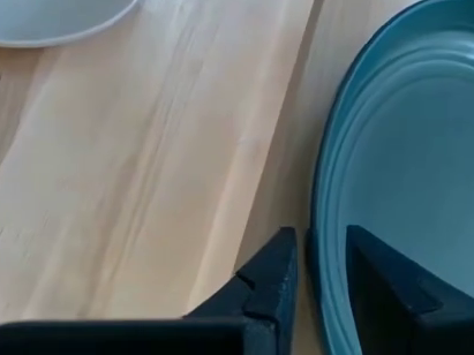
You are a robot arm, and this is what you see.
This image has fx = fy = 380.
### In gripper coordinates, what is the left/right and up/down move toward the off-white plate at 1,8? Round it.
The gripper should go 19cm to the left and 7cm up.

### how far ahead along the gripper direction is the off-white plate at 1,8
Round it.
16cm or so.

